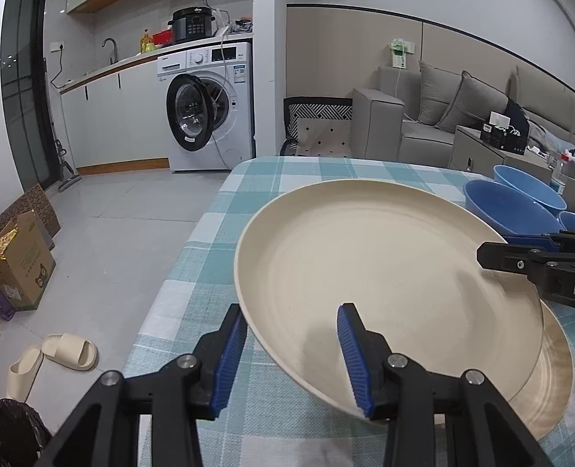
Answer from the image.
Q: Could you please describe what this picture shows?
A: A black gripper with blue-tipped fingers is at a checked table with a cream dish and blue bowls, with a grey sofa and a kitchen counter in the background.
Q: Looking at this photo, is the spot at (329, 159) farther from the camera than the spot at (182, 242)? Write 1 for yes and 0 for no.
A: 0
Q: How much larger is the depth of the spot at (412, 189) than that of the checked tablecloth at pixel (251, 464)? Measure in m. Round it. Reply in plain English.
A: The difference in camera distance, the spot at (412, 189) minus the checked tablecloth at pixel (251, 464), is 0.07 meters.
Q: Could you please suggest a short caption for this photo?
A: A gripper holds a large cream dish above a checked table in a home.
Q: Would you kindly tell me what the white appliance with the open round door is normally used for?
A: It is normally used for washing clothes.
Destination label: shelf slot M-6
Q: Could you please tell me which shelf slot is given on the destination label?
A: The shelf slot given is M-6.
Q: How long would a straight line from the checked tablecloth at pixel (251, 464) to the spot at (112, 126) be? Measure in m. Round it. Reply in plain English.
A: The 3D distance between the checked tablecloth at pixel (251, 464) and the spot at (112, 126) comes to 2.27 meters.
